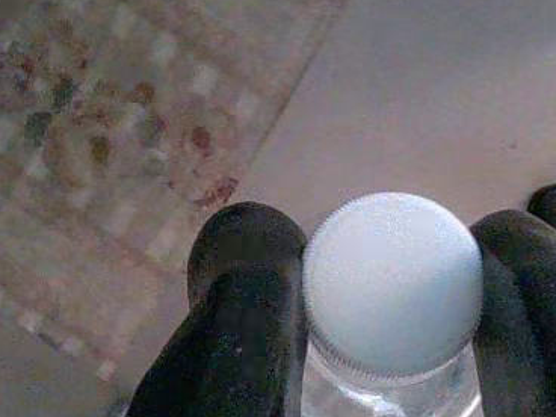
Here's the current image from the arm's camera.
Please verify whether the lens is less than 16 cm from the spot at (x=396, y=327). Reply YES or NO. YES
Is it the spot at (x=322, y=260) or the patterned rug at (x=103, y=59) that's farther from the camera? the patterned rug at (x=103, y=59)
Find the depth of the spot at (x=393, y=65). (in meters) 0.617 m
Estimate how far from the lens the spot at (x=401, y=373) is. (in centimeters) 8.4 cm
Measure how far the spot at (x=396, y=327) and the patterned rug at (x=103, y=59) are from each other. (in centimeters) 66.8 cm
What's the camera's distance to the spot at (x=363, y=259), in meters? 0.087 m
